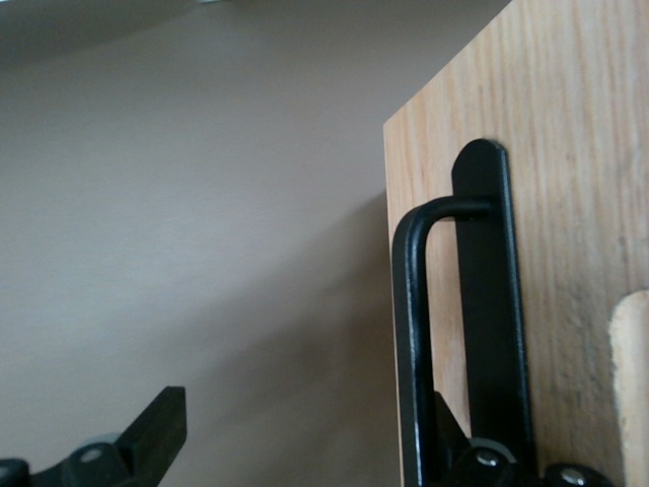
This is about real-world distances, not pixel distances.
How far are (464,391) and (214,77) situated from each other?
0.332m

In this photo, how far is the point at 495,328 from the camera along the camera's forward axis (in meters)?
0.140

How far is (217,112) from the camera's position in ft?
1.169

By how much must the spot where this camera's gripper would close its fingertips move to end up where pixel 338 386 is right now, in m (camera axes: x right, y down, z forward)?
(0.022, 0.078, 0.209)

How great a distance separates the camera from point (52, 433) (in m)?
0.312

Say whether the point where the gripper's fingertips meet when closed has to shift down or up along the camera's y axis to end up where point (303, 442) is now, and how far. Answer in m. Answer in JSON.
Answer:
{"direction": "down", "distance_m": 0.126}

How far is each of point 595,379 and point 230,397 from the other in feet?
0.989

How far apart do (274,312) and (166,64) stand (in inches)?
9.52

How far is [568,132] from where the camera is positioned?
120mm

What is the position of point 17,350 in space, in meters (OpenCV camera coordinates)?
(-0.244, 0.080, 0.309)

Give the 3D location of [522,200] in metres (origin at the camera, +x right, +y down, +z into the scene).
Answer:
(0.067, -0.017, 0.134)

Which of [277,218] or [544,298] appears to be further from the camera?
[277,218]

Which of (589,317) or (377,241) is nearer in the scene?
(589,317)

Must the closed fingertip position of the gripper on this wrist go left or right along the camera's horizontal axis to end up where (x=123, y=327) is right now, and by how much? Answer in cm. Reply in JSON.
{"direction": "left", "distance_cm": 16.0}

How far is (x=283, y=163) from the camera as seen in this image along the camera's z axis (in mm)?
368

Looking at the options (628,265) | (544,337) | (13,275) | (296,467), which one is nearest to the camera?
(628,265)

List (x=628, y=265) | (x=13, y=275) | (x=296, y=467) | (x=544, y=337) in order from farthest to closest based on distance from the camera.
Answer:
(x=296, y=467) → (x=13, y=275) → (x=544, y=337) → (x=628, y=265)

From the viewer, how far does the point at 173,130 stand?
13.63 inches

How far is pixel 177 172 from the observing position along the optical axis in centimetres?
34.5

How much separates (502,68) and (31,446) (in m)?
0.405

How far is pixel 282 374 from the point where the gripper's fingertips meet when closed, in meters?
0.207

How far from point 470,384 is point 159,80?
34.5 centimetres

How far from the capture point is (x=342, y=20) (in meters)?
0.389

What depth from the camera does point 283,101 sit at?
0.371 meters

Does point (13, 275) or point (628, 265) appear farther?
point (13, 275)

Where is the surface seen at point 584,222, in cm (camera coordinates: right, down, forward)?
(7.5, -0.8, 11.4)

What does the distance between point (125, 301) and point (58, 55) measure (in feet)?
0.697
